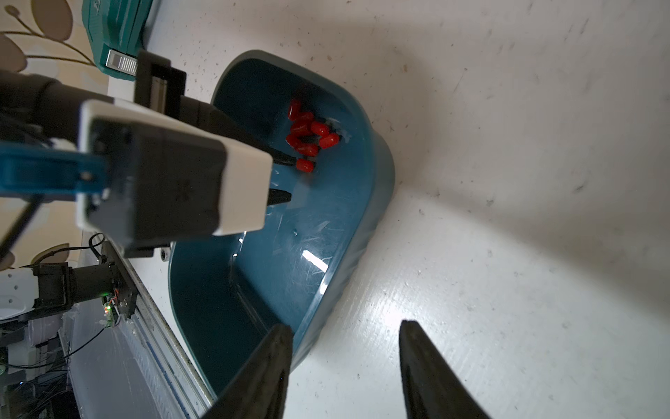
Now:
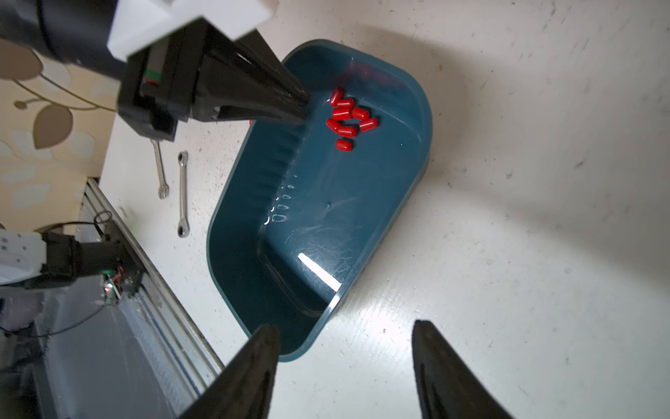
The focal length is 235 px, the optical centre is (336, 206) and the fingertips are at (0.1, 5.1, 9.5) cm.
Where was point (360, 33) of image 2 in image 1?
[317, 32]
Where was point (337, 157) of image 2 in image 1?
[299, 180]
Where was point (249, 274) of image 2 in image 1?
[220, 306]
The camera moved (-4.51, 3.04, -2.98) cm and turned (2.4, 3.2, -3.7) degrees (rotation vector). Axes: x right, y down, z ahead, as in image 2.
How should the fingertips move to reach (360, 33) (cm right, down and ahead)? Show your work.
Same point in image 1: (317, 32)
Lens distortion: small
Without the rotation = (317, 32) rotated by (-2.4, -3.2, 3.7) degrees = (315, 45)
Parallax in x = 315 - 360 = -45 px
Pixels from centre = 315 - 336 = -21 px
Depth = (focal length * move right - pixels from centre * move ahead) / parallax = (235 * (-4.51) - (-21) * (-2.98)) / (-45) = (-1059.85 - 62.58) / (-45) = -1122.43 / (-45) = 24.9 cm
Right of the camera: about 2.5 cm
Down from the camera: about -17.1 cm
From the fingertips = (right, down, depth) - fingertips = (2.5, -17.1, 24.9) - (0.1, 5.1, 9.5) = (2.4, -22.2, 15.4) cm
Is that point where the fingertips would close? no
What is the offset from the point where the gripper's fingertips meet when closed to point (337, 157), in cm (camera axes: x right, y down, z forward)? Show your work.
Same point in image 1: (299, 180)
Lens distortion: small
Without the rotation = (299, 180) rotated by (-2.4, -3.2, 3.7) degrees = (287, 187)
Parallax in x = 287 - 337 = -50 px
Pixels from centre = 287 - 336 = -49 px
Depth = (focal length * move right - pixels from centre * move ahead) / parallax = (235 * (-4.51) - (-49) * (-2.98)) / (-50) = (-1059.85 - 146.02) / (-50) = -1205.87 / (-50) = 24.1 cm
Right of the camera: about 0.1 cm
Down from the camera: about -4.7 cm
From the fingertips = (right, down, depth) - fingertips = (0.1, -4.7, 24.1) - (0.1, 5.1, 9.5) = (0.0, -9.8, 14.6) cm
Is that point where the fingertips would close? no
